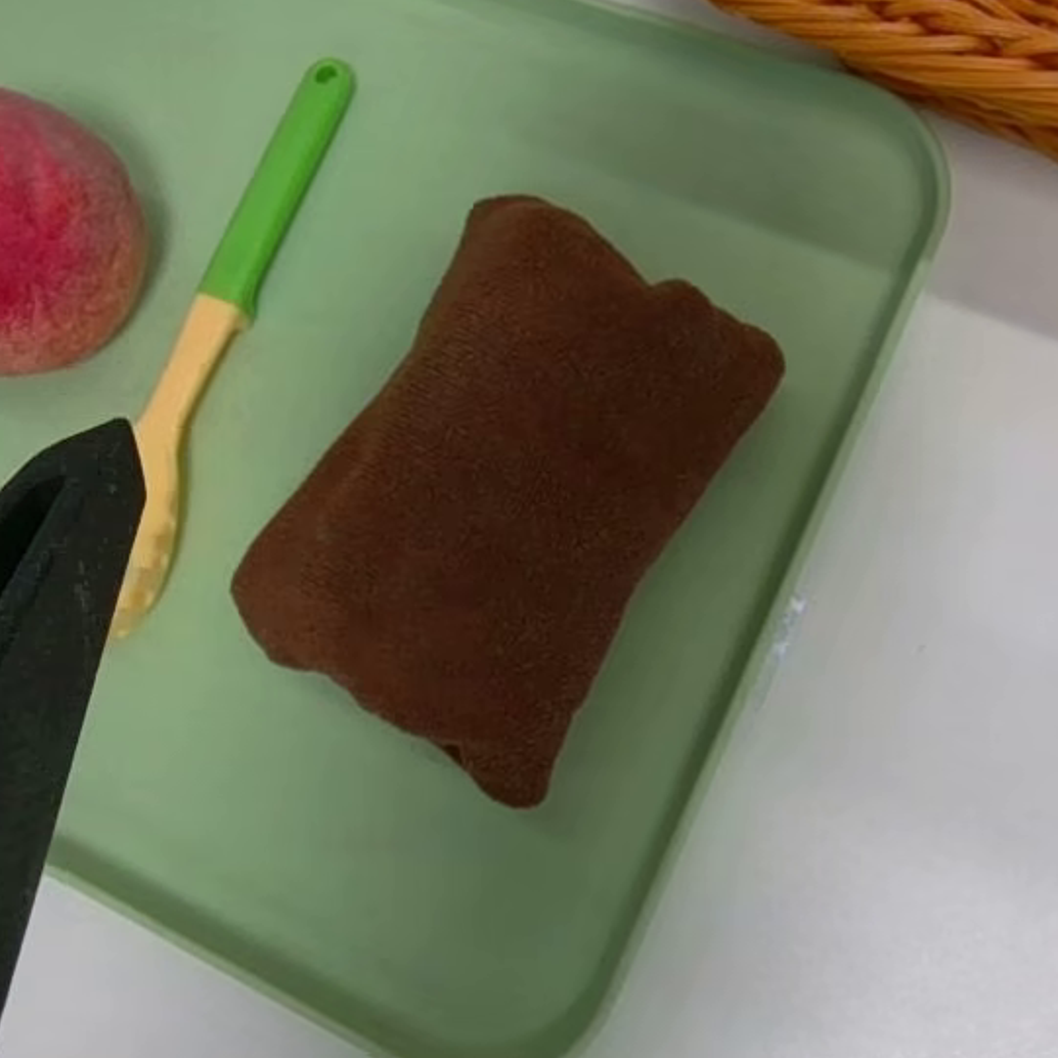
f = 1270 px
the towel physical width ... 2.9 in
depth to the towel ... 10.5 in
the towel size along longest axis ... 4.3 in
